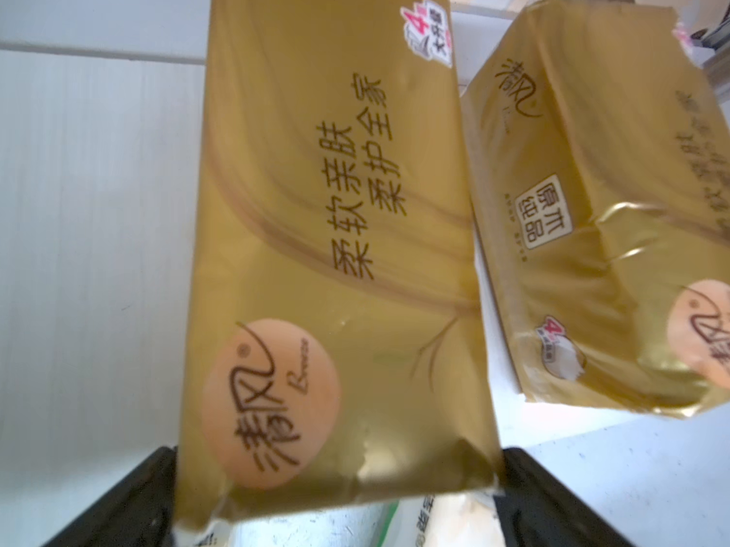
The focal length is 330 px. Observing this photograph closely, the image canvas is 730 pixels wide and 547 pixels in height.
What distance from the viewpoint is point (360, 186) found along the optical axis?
8.7 cm

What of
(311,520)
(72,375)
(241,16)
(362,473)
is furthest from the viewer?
(311,520)

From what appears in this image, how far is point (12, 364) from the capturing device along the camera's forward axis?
11.2cm

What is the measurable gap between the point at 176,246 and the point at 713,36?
0.646 metres

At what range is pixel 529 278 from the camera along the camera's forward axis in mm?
154

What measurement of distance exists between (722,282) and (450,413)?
0.350 ft

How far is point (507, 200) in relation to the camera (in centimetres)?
16.1

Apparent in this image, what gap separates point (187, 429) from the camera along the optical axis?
0.067 meters

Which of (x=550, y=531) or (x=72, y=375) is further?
(x=72, y=375)

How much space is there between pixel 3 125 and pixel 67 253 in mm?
61

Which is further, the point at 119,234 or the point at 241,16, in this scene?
the point at 119,234

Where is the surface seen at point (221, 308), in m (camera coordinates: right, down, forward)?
(-0.033, 0.008, 0.073)

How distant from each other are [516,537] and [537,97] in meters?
0.147

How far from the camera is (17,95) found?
5.19 inches

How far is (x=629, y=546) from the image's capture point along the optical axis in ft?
0.208

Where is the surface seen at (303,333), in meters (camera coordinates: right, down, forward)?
(-0.014, 0.013, 0.074)

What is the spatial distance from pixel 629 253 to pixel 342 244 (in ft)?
0.342

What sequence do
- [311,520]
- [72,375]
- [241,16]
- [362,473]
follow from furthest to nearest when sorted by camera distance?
[311,520], [72,375], [241,16], [362,473]

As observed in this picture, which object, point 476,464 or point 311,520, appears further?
point 311,520

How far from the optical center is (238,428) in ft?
0.219

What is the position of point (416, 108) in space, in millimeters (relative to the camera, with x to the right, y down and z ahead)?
(15, -46, 99)

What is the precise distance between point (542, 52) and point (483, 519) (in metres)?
0.199

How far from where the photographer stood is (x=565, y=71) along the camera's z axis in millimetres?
135
